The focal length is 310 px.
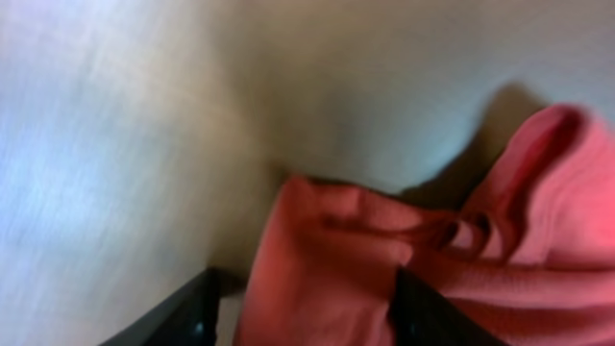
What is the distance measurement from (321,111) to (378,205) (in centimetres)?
3.3

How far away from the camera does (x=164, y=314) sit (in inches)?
2.57

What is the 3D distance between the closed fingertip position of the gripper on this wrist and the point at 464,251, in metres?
0.051

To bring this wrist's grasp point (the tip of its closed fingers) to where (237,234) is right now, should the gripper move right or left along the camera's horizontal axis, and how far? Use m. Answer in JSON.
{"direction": "left", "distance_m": 0.020}

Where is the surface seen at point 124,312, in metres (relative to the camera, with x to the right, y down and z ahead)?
(-0.057, 0.043, 0.096)

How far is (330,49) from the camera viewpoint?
0.077 m

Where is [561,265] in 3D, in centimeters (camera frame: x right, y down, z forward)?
(8.6, 3.1, 10.4)

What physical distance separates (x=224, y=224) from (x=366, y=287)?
45 mm

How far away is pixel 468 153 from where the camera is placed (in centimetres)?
9.8

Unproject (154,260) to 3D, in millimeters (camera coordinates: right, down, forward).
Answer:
(-45, 25, 90)

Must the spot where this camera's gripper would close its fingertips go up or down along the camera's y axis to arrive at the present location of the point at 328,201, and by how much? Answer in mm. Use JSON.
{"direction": "up", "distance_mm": 26}

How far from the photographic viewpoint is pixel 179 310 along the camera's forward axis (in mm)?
68

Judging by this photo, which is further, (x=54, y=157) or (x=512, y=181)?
(x=512, y=181)

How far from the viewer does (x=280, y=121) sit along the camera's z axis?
81 millimetres

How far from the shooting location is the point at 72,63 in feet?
0.220

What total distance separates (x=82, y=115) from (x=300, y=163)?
5.4 cm

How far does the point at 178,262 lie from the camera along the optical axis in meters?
0.092

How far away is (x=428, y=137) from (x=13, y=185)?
0.109 m

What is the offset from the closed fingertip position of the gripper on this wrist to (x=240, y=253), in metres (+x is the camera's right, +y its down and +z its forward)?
(-0.020, -0.009, 0.000)

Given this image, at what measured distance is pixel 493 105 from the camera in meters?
0.092

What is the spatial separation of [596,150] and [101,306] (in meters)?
0.155

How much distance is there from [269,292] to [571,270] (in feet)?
0.335

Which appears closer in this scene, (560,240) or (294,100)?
(294,100)

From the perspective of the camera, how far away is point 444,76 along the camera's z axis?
8.6 cm
